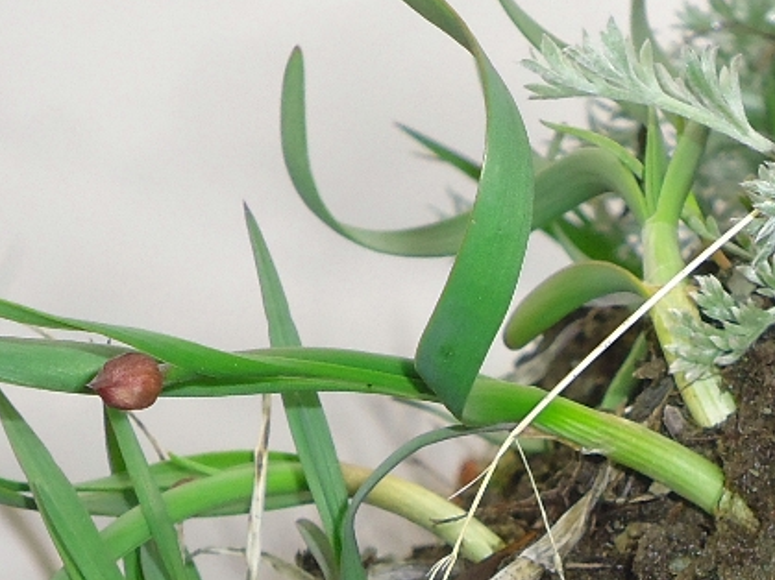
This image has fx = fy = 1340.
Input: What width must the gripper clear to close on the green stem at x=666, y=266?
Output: 0.008m
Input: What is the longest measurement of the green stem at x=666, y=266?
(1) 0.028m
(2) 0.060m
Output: 2
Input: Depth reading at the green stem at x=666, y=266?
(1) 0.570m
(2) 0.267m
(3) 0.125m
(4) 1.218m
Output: 2
